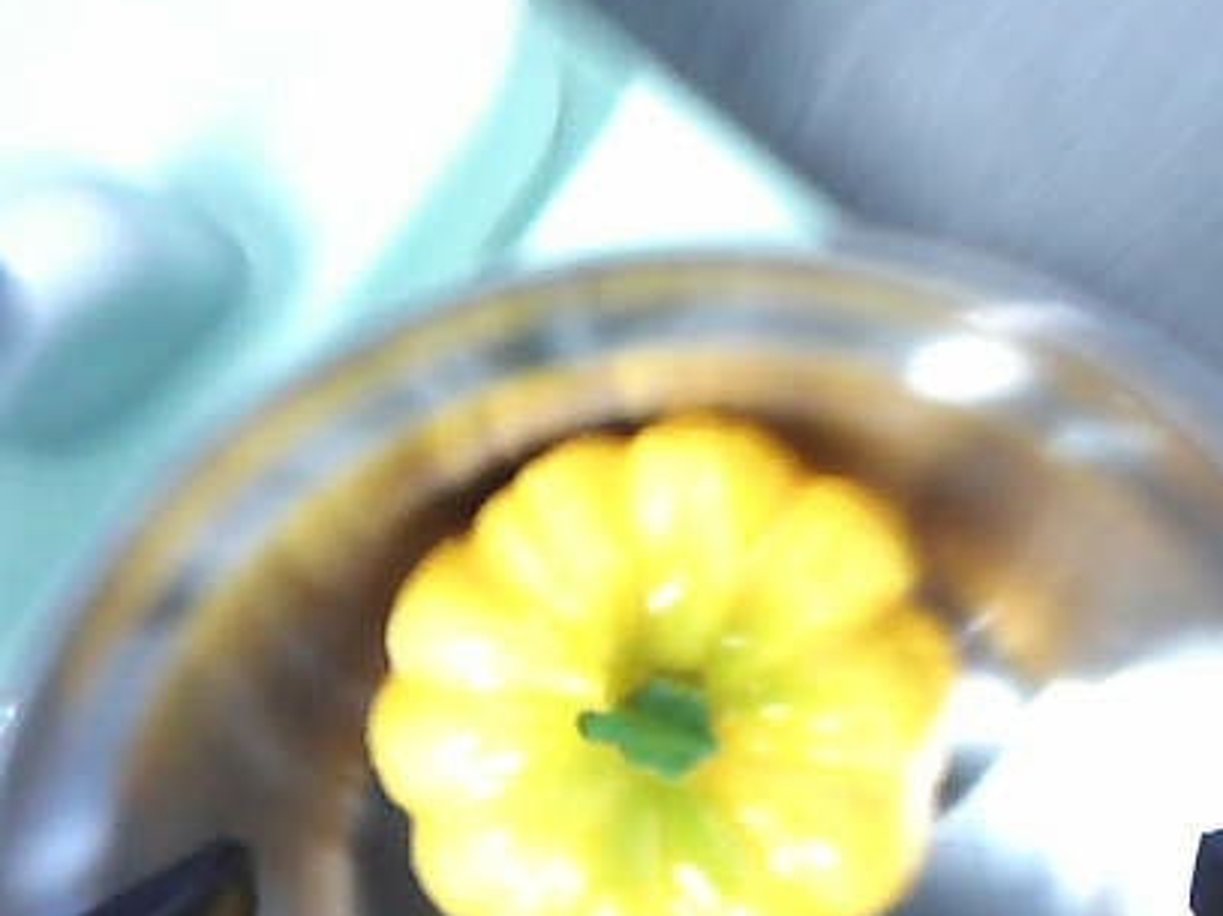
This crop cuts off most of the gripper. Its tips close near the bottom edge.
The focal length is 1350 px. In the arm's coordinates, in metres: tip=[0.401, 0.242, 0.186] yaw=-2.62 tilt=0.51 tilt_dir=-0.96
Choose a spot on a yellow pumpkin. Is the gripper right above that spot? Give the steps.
Yellow pumpkin: pixel (659, 710)
Going straight down, the gripper lands at: (742, 841)
Gap right in the picture ≈ -0.010 m
Gap up in the picture ≈ 0.016 m
Picture right, in the arm's axes = (cos(yaw), sin(yaw)) = (cos(-2.62), sin(-2.62)) = (-0.867, -0.498)
Picture up, in the arm's axes = (-sin(yaw), cos(yaw)) = (0.498, -0.867)
Move = gap right · picture right + gap up · picture up = -0.010 · (-0.867, -0.498) + 0.016 · (0.498, -0.867) = (0.017, -0.009) m
Goal = tip + move = (0.401, 0.242) + (0.017, -0.009) = (0.418, 0.233) m
Distance to move = √(0.017² + (-0.009)²) = 0.019 m
Lined up (within 0.02 m)? 0.019 < 0.02, so yes
